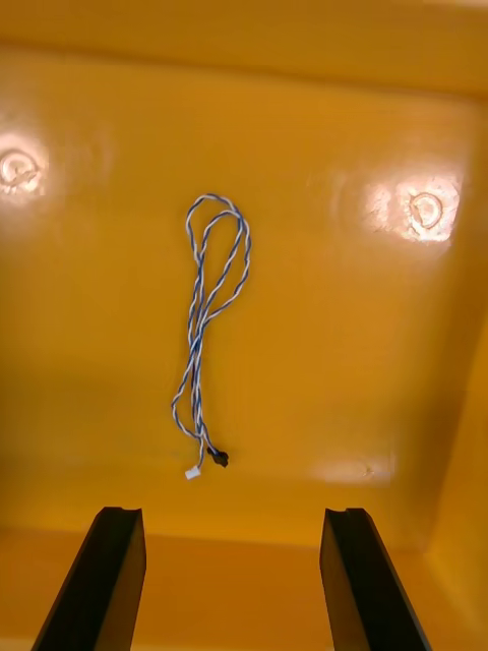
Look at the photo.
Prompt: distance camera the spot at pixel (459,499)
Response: 0.239 meters

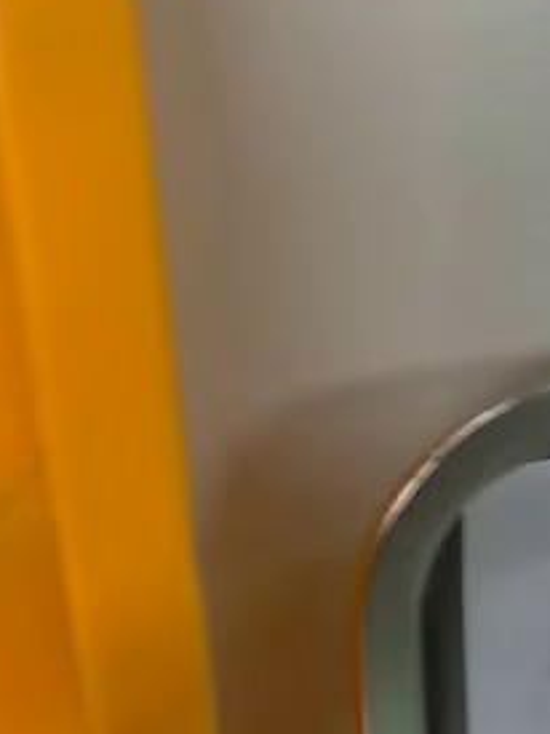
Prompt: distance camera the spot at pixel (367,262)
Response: 0.193 meters

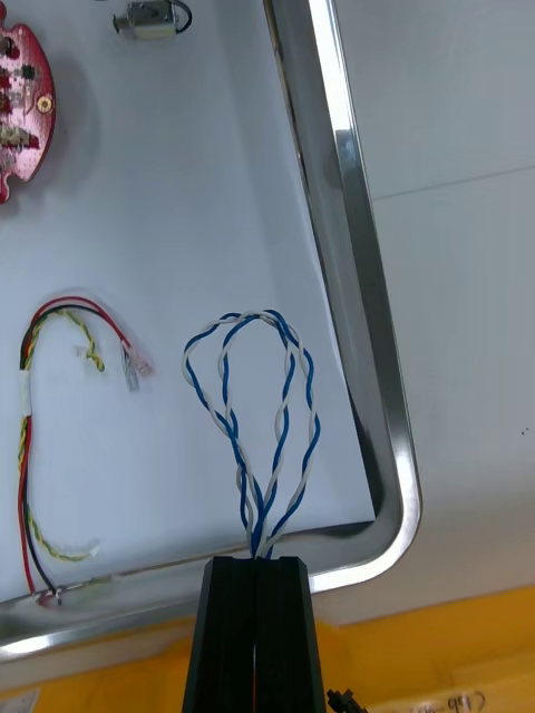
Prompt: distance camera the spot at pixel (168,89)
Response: 0.209 meters

